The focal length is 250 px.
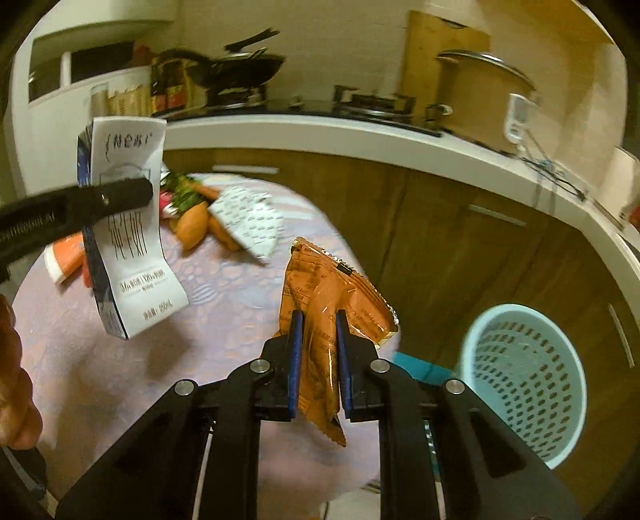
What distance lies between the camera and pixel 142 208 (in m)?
0.119

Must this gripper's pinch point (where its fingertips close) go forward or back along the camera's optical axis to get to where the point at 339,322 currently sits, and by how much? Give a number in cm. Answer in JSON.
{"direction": "back", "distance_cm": 2.3}

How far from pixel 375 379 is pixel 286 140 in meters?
0.403

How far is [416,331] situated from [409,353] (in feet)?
0.411

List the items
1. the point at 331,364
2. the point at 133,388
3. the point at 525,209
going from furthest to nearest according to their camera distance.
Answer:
the point at 525,209 > the point at 133,388 > the point at 331,364

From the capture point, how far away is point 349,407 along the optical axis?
0.065 metres

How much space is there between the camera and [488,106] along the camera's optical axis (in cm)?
36.9

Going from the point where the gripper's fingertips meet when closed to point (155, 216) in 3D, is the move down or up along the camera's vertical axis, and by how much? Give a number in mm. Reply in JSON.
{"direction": "up", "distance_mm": 64}

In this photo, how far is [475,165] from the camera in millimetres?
327

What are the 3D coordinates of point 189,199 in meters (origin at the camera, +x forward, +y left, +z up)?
(0.263, 0.157, 0.073)

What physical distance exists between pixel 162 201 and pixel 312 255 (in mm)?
264

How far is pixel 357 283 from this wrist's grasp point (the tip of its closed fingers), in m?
0.032

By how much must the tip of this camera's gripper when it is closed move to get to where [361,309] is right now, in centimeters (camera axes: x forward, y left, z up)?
(0.0, -2.2, 1.0)

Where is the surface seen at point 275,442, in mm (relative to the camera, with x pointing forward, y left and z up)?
(136, 31, -128)

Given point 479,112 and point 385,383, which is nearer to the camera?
point 385,383

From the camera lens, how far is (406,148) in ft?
1.145

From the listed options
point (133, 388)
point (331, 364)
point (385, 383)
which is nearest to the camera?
point (385, 383)

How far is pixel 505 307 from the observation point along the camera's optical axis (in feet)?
0.969

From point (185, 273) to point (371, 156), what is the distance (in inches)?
12.82

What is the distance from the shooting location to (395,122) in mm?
410

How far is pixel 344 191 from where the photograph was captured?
0.439m

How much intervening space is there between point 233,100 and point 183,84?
1.577ft

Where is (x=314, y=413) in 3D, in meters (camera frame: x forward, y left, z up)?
(0.098, 0.002, -0.071)

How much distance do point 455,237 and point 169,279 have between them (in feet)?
1.574

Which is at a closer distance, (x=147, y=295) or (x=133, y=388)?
(x=147, y=295)

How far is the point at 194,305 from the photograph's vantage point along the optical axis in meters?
0.219

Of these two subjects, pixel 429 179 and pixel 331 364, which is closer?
pixel 331 364
